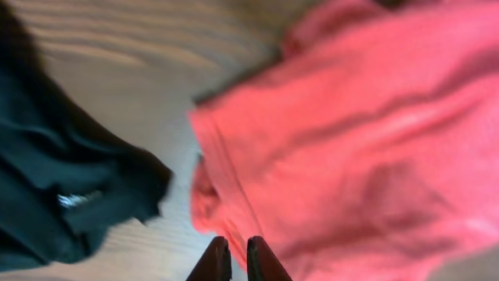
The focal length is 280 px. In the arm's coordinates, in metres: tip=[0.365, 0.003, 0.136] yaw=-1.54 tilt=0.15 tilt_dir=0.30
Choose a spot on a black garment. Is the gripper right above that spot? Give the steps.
Black garment: at (58, 184)
Going straight down, the gripper lands at: (244, 142)
Gap right in the image ≈ -0.161 m
Gap up in the image ≈ -0.039 m
Image right, in the arm's axes = (cos(yaw), sin(yaw)) = (cos(-1.54), sin(-1.54)) = (0.031, -1.000)
Image up, in the arm's axes = (-sin(yaw), cos(yaw)) = (1.000, 0.031)
Move = gap right × image right + gap up × image up = -0.161 × (0.031, -1.000) + (-0.039) × (1.000, 0.031) = (-0.044, 0.160) m
New position = tip + move = (0.365, 0.003) + (-0.044, 0.160) = (0.321, 0.163) m
Distance to move = √((-0.044)² + 0.160²) = 0.166 m
Lined up (within 0.02 m)? 0.166 ≥ 0.02, so no
